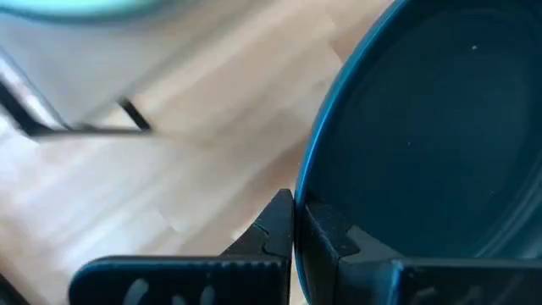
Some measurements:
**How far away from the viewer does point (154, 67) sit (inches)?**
About 7.3 in

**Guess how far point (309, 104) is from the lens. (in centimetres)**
About 35.2 cm

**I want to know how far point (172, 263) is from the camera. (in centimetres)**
About 3.5 cm

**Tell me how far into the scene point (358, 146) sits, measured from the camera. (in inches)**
About 4.8 in

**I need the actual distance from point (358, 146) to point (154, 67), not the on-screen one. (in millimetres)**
About 146 mm

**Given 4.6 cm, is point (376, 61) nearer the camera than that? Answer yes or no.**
No

